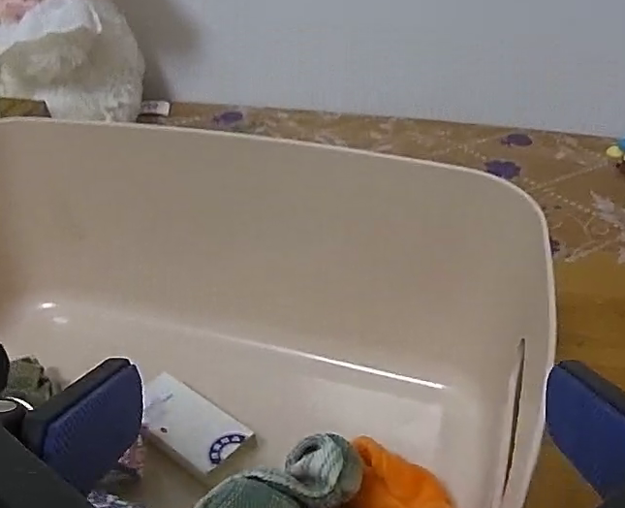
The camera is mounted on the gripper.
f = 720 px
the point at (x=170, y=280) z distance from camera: 15 in
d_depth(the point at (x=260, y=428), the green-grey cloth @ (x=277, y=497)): 4 in
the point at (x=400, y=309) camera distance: 13 in
